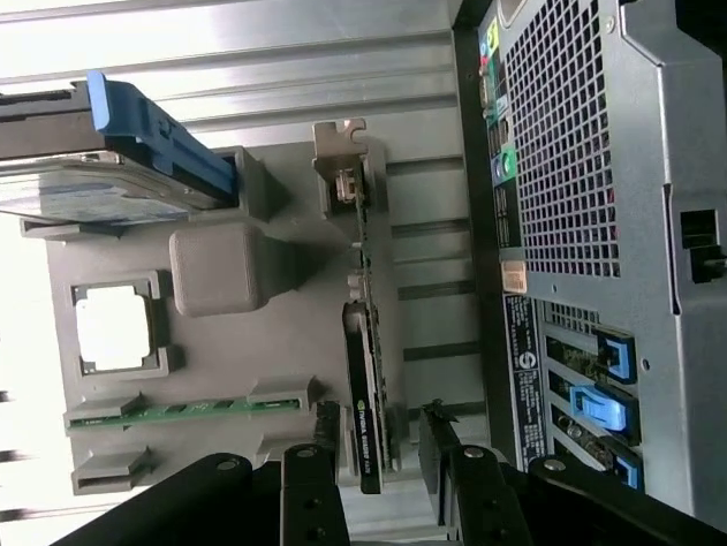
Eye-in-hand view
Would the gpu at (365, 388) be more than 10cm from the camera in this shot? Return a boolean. true
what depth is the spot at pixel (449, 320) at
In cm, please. 29.3cm
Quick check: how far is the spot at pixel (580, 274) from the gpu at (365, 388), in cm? 10.6cm
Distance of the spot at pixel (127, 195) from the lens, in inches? 7.6in
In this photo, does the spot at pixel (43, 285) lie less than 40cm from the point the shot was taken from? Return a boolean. true
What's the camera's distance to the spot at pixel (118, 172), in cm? 15.3cm
